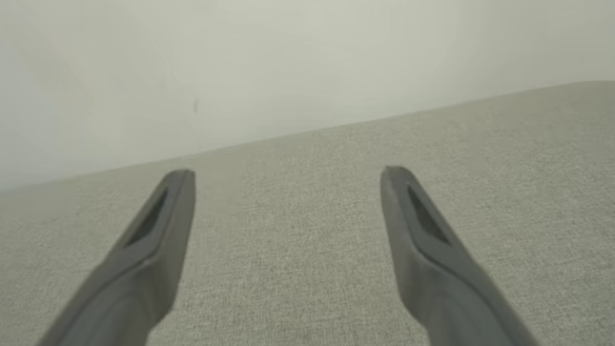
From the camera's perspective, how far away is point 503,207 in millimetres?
289

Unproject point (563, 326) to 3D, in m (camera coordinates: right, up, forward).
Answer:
(0.117, -0.070, 0.210)

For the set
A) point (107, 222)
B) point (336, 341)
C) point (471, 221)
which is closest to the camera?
point (336, 341)

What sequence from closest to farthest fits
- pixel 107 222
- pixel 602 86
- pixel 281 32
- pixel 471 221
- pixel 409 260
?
1. pixel 409 260
2. pixel 471 221
3. pixel 107 222
4. pixel 602 86
5. pixel 281 32

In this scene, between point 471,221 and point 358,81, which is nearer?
point 471,221

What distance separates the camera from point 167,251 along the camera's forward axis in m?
0.086

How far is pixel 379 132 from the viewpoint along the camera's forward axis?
0.431 metres

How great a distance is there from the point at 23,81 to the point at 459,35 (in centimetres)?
54.9

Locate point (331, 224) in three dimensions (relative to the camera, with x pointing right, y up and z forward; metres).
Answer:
(0.016, -0.033, 0.301)

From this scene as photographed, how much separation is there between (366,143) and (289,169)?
0.074 meters

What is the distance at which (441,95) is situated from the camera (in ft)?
1.969

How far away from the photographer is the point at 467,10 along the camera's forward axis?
0.557 m

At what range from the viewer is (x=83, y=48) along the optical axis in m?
0.567

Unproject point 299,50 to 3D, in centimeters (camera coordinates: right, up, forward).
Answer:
(-0.9, 15.1, 57.3)

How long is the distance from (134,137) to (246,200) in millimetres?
333

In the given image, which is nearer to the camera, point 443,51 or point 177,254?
point 177,254

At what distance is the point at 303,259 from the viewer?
275mm

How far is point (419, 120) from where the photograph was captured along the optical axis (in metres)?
0.442

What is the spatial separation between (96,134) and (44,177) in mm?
105

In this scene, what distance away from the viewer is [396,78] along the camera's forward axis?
1.935 ft

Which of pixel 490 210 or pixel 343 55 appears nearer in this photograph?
pixel 490 210

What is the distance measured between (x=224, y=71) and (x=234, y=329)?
0.408 m

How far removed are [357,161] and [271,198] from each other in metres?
0.080
